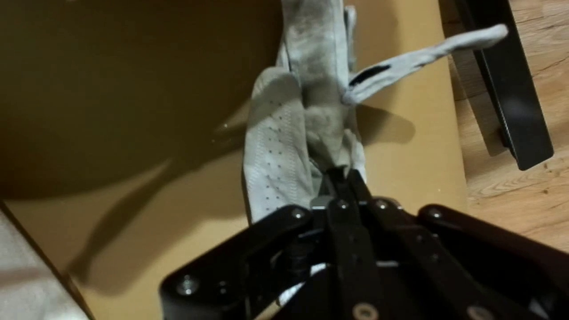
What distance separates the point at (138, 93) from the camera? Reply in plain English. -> I'd say 188 mm.
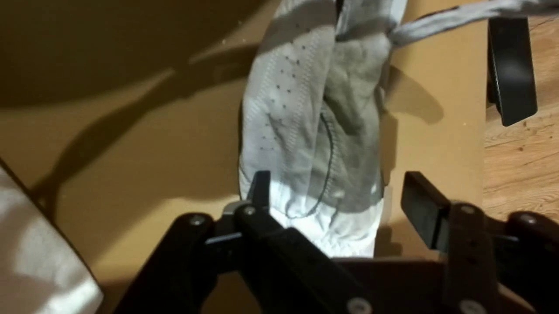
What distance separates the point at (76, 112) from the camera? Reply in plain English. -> I'd say 154 mm.
